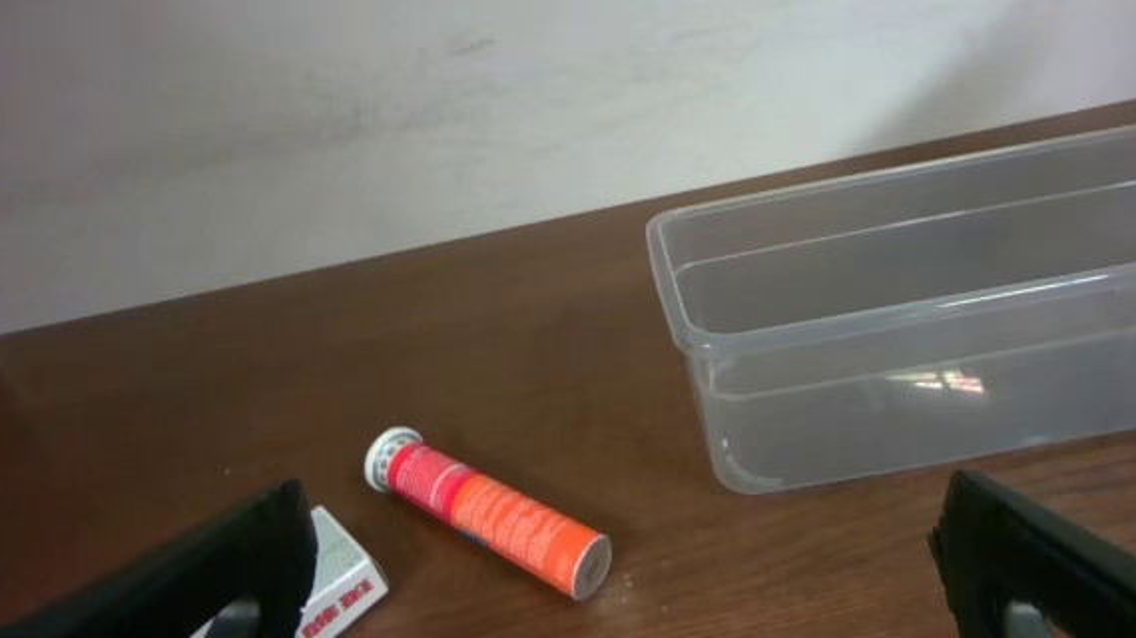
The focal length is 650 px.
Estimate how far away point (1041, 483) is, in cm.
28.2
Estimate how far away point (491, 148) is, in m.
0.591
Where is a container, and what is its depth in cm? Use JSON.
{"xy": [985, 302], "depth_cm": 24.7}
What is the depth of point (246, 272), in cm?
61.3
